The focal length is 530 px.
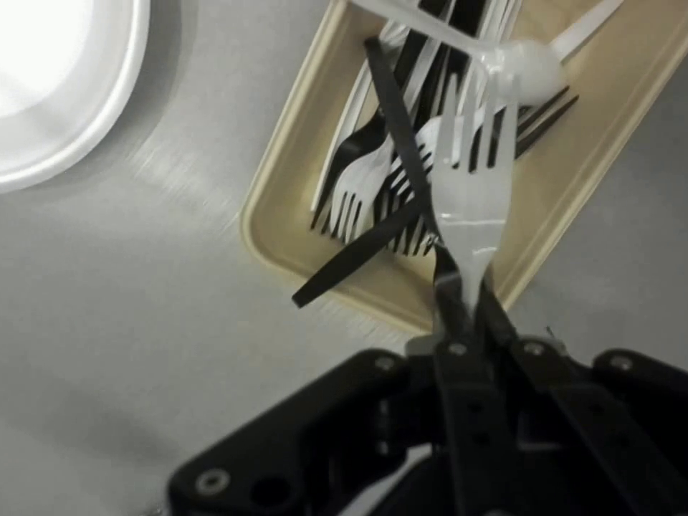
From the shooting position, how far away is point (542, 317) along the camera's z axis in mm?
335

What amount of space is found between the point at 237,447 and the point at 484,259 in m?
0.111

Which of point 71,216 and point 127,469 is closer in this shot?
point 71,216

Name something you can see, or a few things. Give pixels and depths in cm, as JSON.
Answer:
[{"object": "black knife handle", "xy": [357, 254], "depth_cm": 25.0}, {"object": "tan tray", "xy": [550, 198], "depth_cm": 26.2}, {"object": "fork", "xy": [472, 198], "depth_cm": 17.6}]

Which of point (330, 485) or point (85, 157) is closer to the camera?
point (330, 485)

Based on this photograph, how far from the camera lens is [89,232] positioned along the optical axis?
317mm

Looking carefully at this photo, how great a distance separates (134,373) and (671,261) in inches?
13.90

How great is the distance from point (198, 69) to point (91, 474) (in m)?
0.303

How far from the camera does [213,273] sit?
0.326 meters

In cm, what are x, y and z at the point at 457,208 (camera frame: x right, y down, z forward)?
(3.8, -1.7, 17.6)

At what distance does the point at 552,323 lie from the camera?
0.337m

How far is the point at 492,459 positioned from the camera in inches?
3.27

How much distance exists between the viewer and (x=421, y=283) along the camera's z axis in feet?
1.006

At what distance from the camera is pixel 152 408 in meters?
0.369

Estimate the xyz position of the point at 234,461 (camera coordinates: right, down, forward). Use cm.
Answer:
(-1.9, 3.5, 9.2)

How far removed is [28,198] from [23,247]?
0.104 ft

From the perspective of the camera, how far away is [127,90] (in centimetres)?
26.2

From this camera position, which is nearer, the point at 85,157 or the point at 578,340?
the point at 85,157
